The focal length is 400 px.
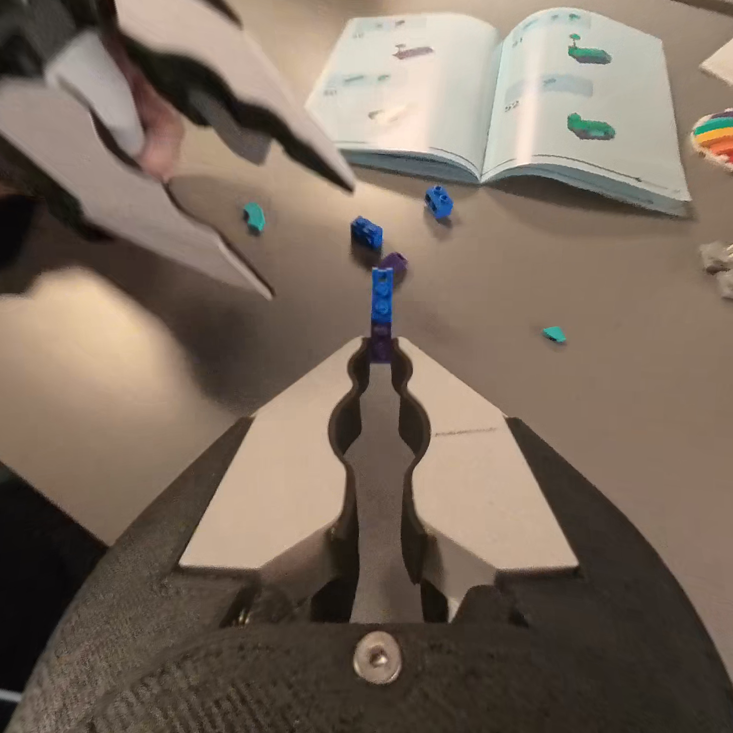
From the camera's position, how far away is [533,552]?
6.4 cm

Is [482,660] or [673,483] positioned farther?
[673,483]

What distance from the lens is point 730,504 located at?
0.516 ft

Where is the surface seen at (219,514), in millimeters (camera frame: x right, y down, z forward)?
(-26, 27, 74)

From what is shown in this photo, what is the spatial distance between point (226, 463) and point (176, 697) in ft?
0.14

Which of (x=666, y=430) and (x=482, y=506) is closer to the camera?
(x=482, y=506)

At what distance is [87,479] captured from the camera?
0.17m

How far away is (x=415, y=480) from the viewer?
7.8cm

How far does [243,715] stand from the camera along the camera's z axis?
0.147 ft

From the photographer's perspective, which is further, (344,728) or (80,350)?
(80,350)

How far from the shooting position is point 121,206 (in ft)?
0.46

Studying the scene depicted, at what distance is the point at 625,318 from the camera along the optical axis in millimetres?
201

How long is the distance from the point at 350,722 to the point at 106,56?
22.7cm

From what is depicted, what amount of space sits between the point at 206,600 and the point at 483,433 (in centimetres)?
6.2

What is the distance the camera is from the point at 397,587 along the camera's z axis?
0.479ft

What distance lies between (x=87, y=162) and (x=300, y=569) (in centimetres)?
14.9

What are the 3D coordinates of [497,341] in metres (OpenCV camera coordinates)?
(0.065, -0.011, 0.196)

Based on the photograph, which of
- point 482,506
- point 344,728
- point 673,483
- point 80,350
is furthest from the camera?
point 80,350

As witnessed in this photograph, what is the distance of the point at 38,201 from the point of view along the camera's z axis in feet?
0.80

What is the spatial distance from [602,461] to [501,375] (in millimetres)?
55

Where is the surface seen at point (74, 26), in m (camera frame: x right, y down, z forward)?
(-0.103, -0.120, 0.152)

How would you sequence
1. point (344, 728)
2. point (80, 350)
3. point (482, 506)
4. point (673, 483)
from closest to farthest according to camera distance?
point (344, 728) < point (482, 506) < point (673, 483) < point (80, 350)

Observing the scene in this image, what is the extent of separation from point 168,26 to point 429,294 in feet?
0.47
